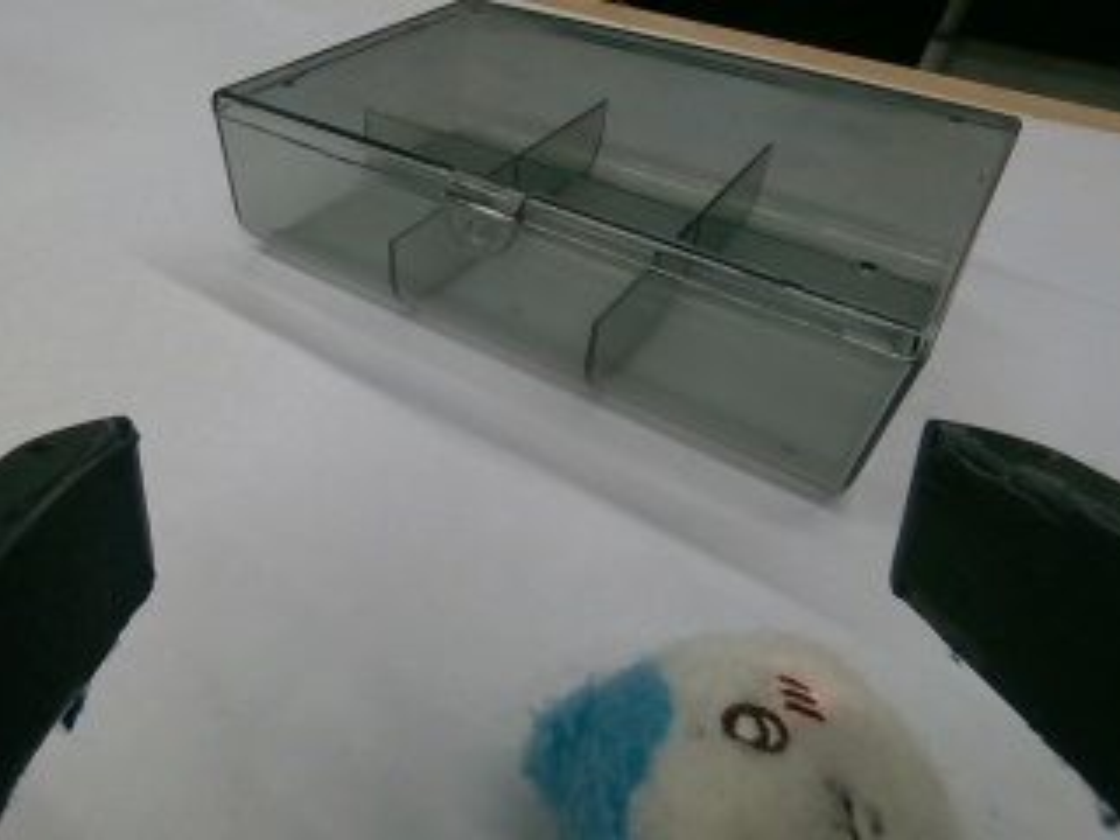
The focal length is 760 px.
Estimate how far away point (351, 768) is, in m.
0.123
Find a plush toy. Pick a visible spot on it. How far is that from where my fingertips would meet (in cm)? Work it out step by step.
Where the fingertips would meet: at (517, 463), depth ≈ 11.2 cm
Plush toy: at (733, 743), depth ≈ 9.7 cm
Ahead = object depth − fingertip depth = 9.7 − 11.2 = -1.5 cm
Right of the fingertips ≈ 2.6 cm
Down from the fingertips ≈ 3.5 cm
Total distance = √(ahead² + right² + down²) = √((-1.5)² + 2.6² + 3.5²) = 4.6 cm
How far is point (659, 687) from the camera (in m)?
0.107
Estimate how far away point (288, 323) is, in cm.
21.1
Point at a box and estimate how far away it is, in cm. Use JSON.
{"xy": [761, 201], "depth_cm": 24.8}
